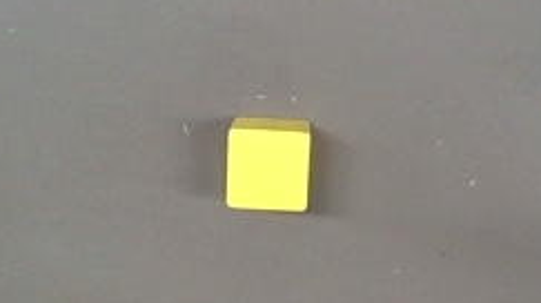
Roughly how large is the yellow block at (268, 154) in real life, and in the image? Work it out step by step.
Real span ≈ 5.6 cm
Edge pixels: (266, 210), (270, 119)
Apparent span = √((270 − 266)² + (210 − 119)²) = 91 px
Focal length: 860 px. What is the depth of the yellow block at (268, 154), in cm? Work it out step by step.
Distance from the camera = focal length × real span / apparent span = 860 × 5.6 / 91 = 52.9 cm
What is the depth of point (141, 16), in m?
0.553
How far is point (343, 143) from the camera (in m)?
0.569
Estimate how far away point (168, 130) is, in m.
0.568
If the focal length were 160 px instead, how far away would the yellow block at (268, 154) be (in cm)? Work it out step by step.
Distance from the camera = focal length × real span / apparent span = 160 × 5.6 / 91 = 9.8 cm
